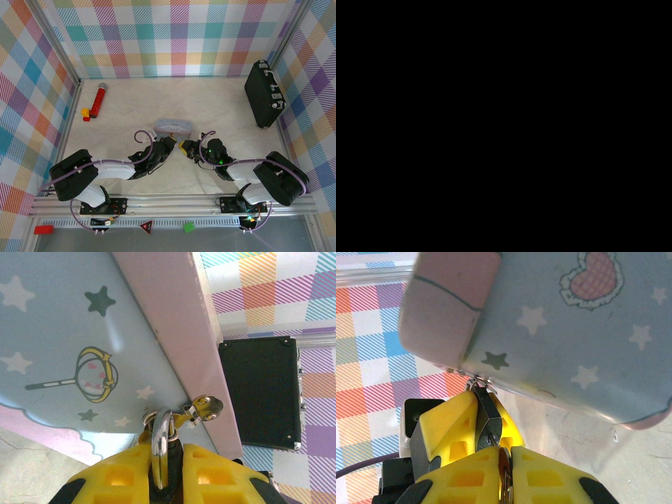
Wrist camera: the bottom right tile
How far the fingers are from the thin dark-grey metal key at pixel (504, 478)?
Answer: 20 millimetres.
